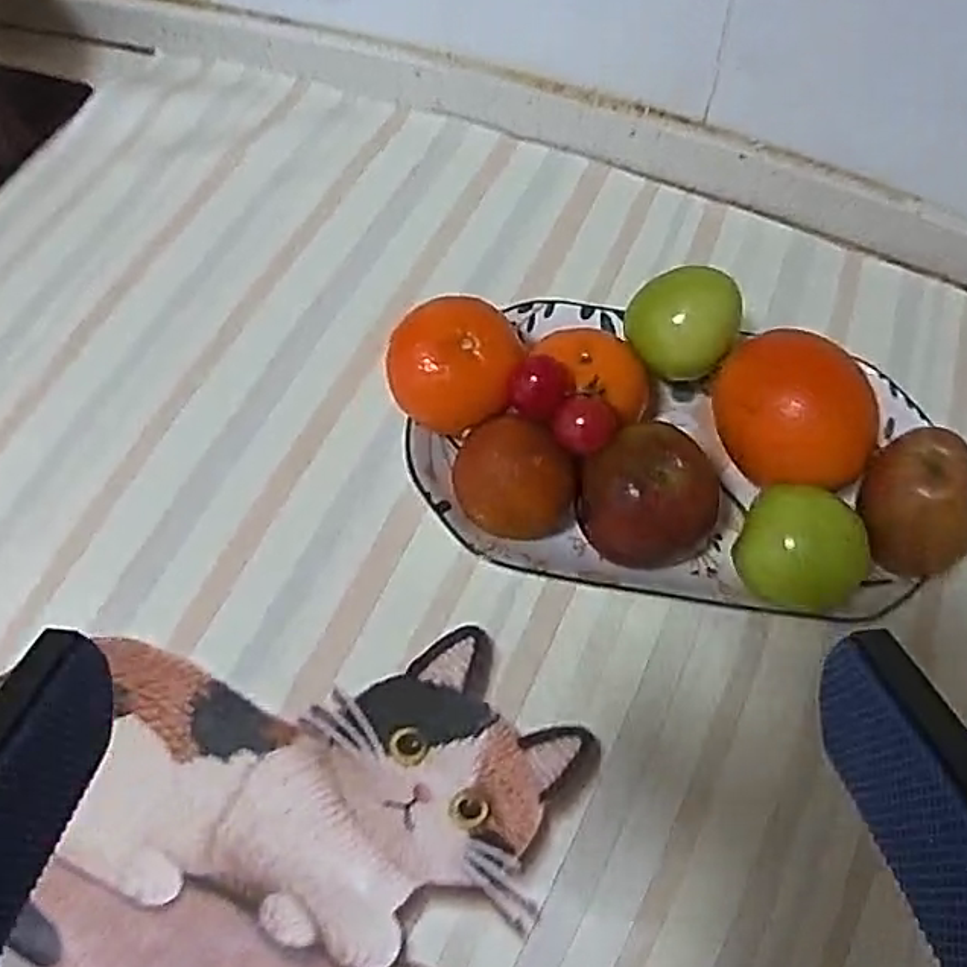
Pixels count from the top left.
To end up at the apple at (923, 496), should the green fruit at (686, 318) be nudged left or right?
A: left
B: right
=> B
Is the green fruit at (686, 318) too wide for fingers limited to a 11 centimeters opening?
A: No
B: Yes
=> A
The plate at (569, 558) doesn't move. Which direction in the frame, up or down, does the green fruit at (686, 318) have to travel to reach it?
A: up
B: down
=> B
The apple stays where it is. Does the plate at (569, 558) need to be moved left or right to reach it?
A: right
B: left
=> A
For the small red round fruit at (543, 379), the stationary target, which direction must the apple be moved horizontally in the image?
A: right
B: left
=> B
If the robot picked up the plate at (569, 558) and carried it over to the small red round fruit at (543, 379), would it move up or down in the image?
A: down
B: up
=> B
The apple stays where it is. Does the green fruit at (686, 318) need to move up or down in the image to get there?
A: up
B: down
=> B
